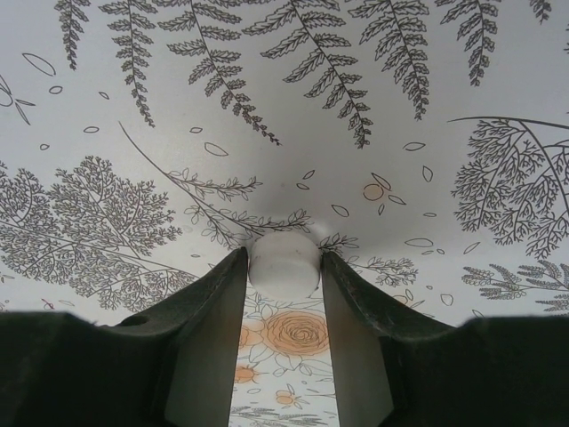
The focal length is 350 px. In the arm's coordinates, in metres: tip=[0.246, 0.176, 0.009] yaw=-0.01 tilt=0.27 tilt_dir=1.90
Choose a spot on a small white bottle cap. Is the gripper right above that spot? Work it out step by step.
Small white bottle cap: at (285, 258)
Where the gripper would land: (282, 257)
Offset right in the image ≈ 0.003 m
Offset up in the image ≈ 0.008 m
Image right, in the arm's axes = (cos(yaw), sin(yaw)) = (cos(-0.01), sin(-0.01)) = (1.000, -0.010)
Image up, in the arm's axes = (-sin(yaw), cos(yaw)) = (0.010, 1.000)
Move = offset right * image right + offset up * image up = 0.003 * (1.000, -0.010) + 0.008 * (0.010, 1.000) = (0.003, 0.008) m
Target = tip + move = (0.246, 0.176) + (0.003, 0.008) = (0.249, 0.184) m
Distance to move = sqrt(0.003^2 + 0.008^2) = 0.009 m
Lined up (within 0.02 m)? 0.009 < 0.02, so yes
